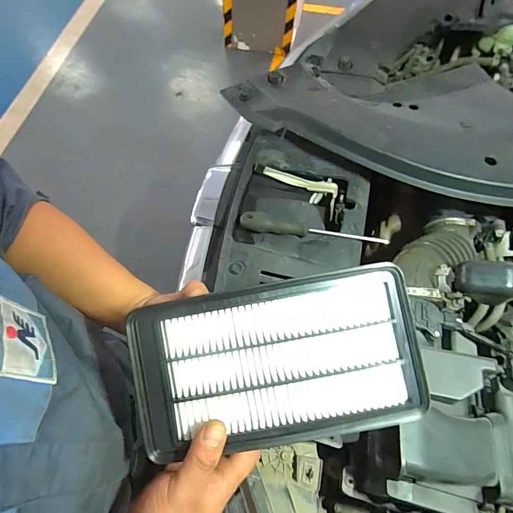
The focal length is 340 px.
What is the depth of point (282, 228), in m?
0.537
